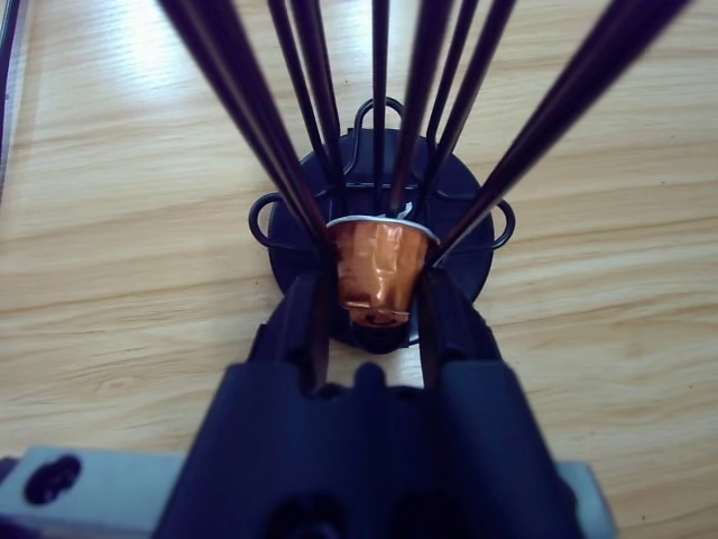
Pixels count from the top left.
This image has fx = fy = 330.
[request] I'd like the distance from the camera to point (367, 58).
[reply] 18.0 cm
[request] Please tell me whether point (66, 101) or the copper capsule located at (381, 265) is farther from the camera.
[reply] point (66, 101)
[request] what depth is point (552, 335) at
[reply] 16.5 cm
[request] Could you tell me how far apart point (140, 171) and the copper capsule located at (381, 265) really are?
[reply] 15.2 cm
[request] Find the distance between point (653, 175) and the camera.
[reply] 17.7 cm
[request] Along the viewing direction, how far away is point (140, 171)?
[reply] 17.2 cm
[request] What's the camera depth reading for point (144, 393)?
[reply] 16.0 cm
